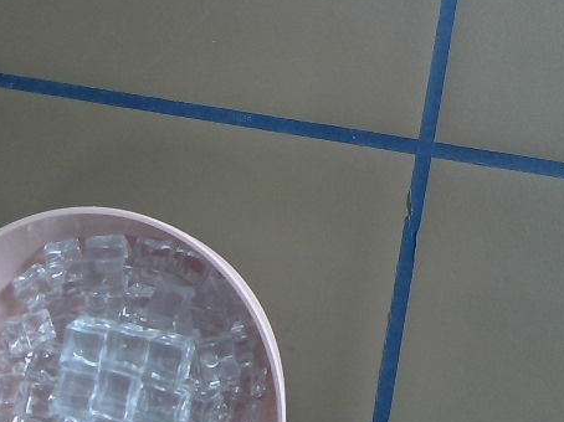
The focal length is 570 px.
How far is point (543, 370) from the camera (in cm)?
35.1
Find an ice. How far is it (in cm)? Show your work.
Location: (1, 384)
Edges: (4, 372), (4, 406)
Apparent size = 406 - 372 = 34 px
Actual size ~ 1.9 cm
Depth = focal length * actual size / apparent size = 570 * 1.9 / 34 = 31.9 cm
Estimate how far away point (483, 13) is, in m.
0.378
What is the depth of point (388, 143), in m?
0.375
